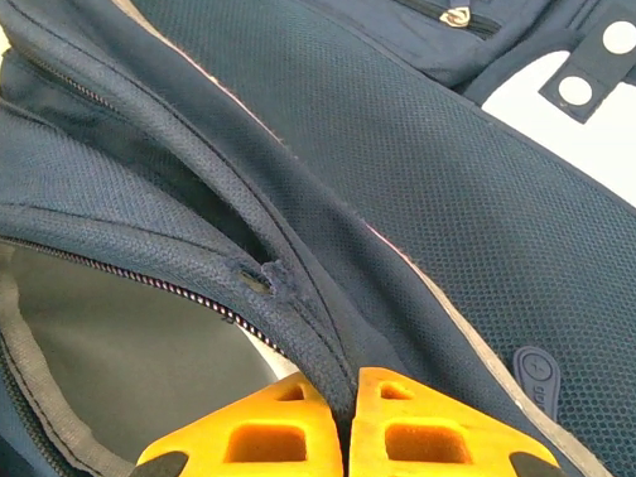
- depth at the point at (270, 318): 0.076 metres
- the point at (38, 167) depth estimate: 0.094 metres
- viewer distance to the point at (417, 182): 0.173 metres
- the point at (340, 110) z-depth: 0.186 metres
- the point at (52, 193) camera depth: 0.089 metres
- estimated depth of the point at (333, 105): 0.187 metres
